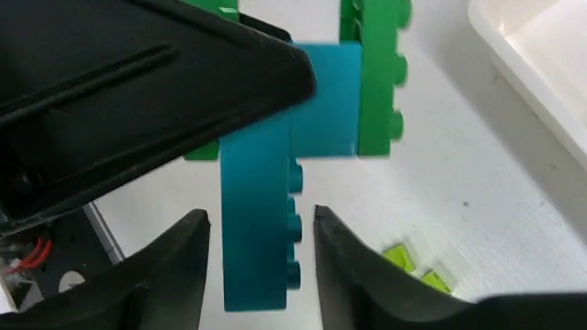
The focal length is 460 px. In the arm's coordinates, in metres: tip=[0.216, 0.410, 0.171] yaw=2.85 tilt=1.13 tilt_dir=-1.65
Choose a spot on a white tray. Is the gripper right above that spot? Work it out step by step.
White tray: at (558, 16)
Spot straight below the gripper: (260, 217)
Gap right in the picture ≈ 0.115 m
Gap up in the picture ≈ 0.112 m
Picture right, in the arm's axes = (cos(yaw), sin(yaw)) = (cos(2.85), sin(2.85)) = (-0.958, 0.287)
Picture up, in the arm's axes = (-sin(yaw), cos(yaw)) = (-0.287, -0.958)
Move = gap right · picture right + gap up · picture up = 0.115 · (-0.958, 0.287) + 0.112 · (-0.287, -0.958) = (-0.142, -0.074) m
New position = tip + move = (0.216, 0.410) + (-0.142, -0.074) = (0.074, 0.336) m
Distance to move = √((-0.142)² + (-0.074)²) = 0.160 m
Lined up (within 0.02 m)? 0.160 ≥ 0.02, so no
